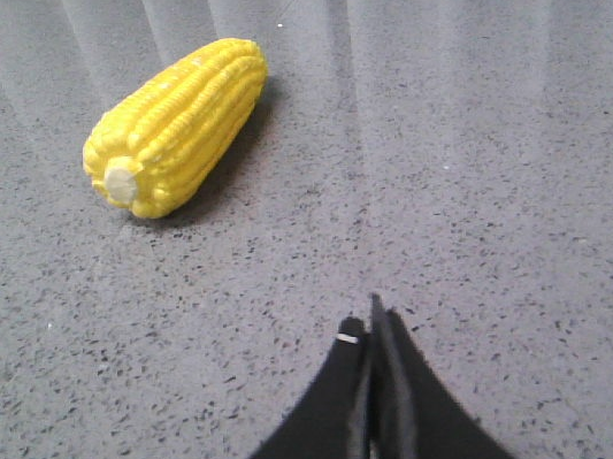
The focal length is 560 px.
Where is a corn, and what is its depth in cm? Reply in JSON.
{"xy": [151, 151], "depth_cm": 23.5}
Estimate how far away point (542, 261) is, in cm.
21.6
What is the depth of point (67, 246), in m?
0.253
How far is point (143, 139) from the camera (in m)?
0.235
